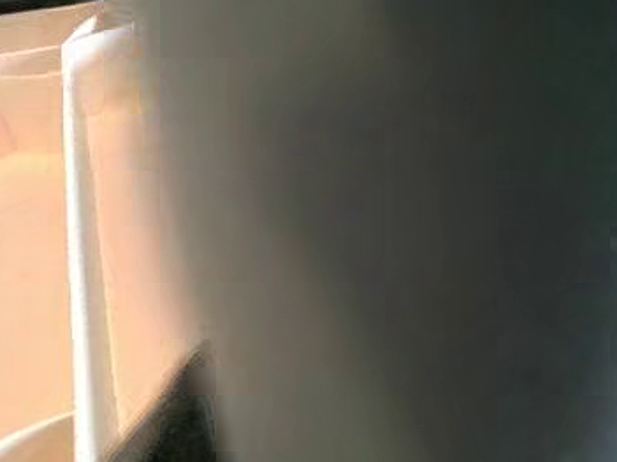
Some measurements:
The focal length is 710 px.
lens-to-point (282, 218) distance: 4.7 cm
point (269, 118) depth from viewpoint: 4.6 cm
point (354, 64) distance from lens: 4.1 cm
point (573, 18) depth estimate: 3.7 cm
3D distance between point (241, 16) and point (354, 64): 0.9 cm
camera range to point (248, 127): 4.7 cm
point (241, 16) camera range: 4.5 cm
